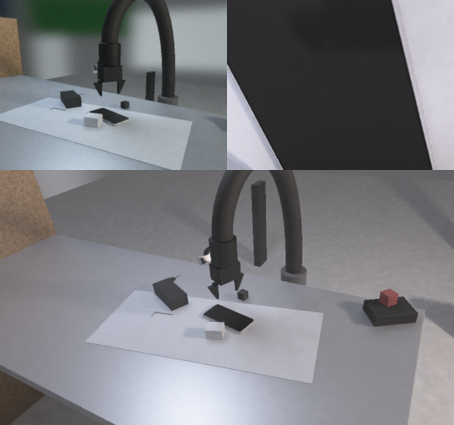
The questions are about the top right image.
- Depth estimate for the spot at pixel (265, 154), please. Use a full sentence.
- By my estimate, the spot at pixel (265, 154) is 7.3 inches from the camera.
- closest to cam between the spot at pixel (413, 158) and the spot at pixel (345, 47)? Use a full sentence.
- Of the spot at pixel (413, 158) and the spot at pixel (345, 47), the one in front from the camera's view is the spot at pixel (345, 47).
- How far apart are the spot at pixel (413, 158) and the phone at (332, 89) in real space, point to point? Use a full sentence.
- The real-world distance between the spot at pixel (413, 158) and the phone at (332, 89) is approximately 2.0 inches.
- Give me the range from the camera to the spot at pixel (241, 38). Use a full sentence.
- Seen from the camera, the spot at pixel (241, 38) lies at a depth of 5.9 inches.
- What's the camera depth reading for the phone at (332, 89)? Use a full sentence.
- From the lens, the phone at (332, 89) is about 6.2 inches away.
